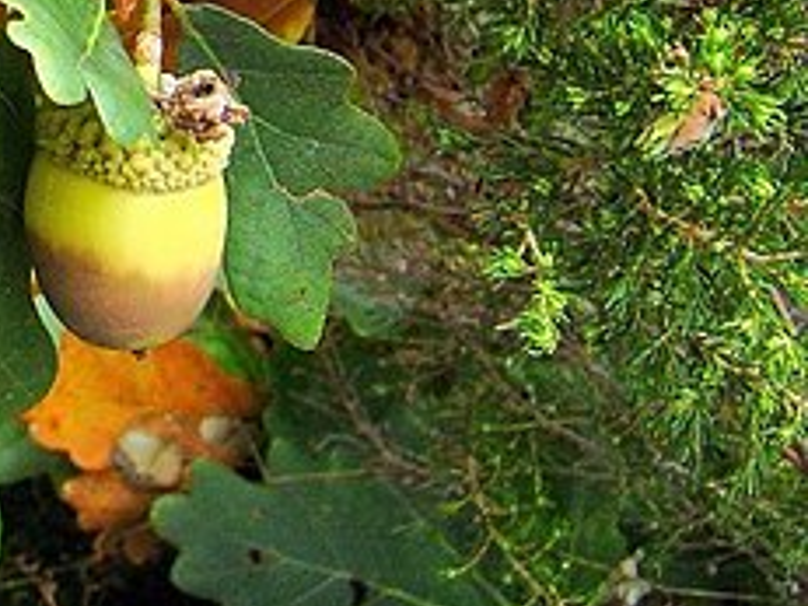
does the point at (568, 12) exceed 9 in in distance from the camera -> Yes.
does the acorn at (124, 225) exceed 5.4 in in distance from the camera -> Yes.
does the point at (662, 180) exceed 6 in in distance from the camera -> Yes.
